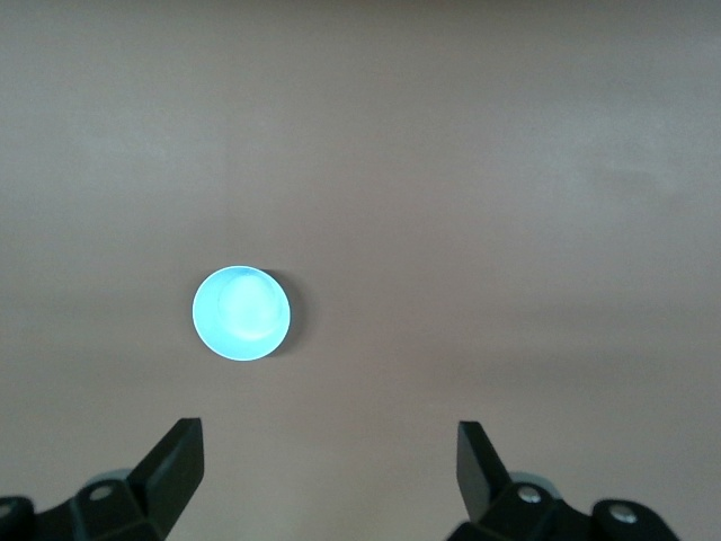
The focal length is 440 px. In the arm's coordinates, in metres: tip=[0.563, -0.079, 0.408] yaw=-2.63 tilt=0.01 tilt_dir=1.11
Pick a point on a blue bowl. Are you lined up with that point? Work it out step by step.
Blue bowl: pixel (241, 309)
Spot straight below the gripper: (355, 279)
Error right in the image: about -0.151 m
Error up in the image: about -0.037 m
Image right, in the arm's axes = (cos(yaw), sin(yaw)) = (cos(-2.63), sin(-2.63)) = (-0.872, -0.490)
Image up, in the arm's axes = (-sin(yaw), cos(yaw)) = (0.490, -0.872)
Move = error right * image right + error up * image up = -0.151 * (-0.872, -0.490) + (-0.037) * (0.490, -0.872) = (0.114, 0.106) m
New position = tip + move = (0.563, -0.079) + (0.114, 0.106) = (0.677, 0.027) m
Distance to move = sqrt(0.114^2 + 0.106^2) = 0.156 m
Lined up (within 0.02 m)? 0.156 >= 0.02, so no
